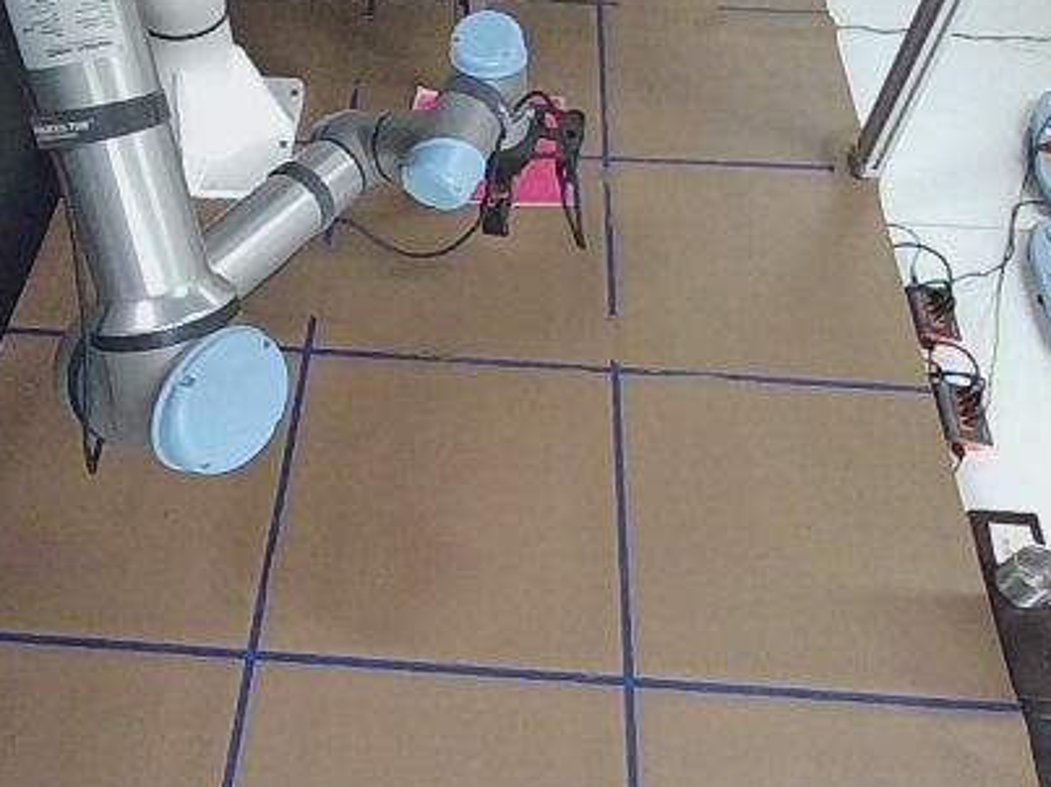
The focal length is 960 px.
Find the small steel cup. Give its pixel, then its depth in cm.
(1031, 574), 109.6 cm
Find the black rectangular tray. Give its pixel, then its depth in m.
(1039, 644), 1.068 m
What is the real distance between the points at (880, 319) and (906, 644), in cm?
45.7
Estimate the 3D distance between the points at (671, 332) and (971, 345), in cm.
47.3
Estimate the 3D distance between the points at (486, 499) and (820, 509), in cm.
38.9
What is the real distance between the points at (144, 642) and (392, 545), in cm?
28.6
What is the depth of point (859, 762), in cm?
95.9
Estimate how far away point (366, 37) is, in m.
1.64
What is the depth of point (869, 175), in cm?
141.3
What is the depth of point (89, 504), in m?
1.13
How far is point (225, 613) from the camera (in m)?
1.05
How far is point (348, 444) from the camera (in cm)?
117.6
